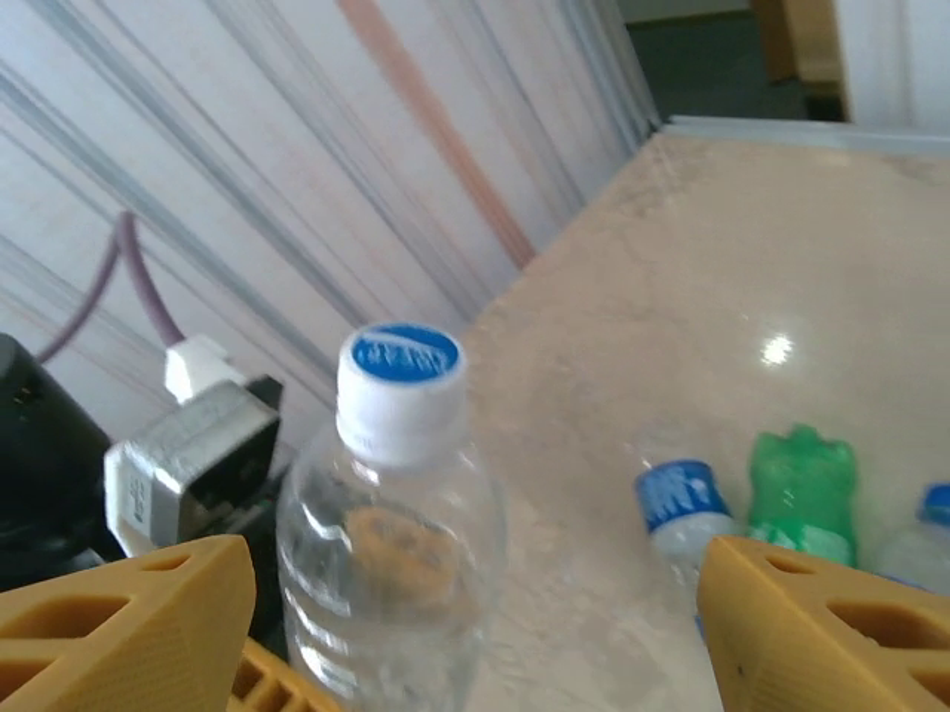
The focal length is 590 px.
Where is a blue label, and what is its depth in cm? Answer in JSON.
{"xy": [394, 352], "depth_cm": 13.3}
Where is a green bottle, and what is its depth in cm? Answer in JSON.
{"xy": [803, 473], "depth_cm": 35.5}
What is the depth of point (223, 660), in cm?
8.6
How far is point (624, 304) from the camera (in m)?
0.61
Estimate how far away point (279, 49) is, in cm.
58.1
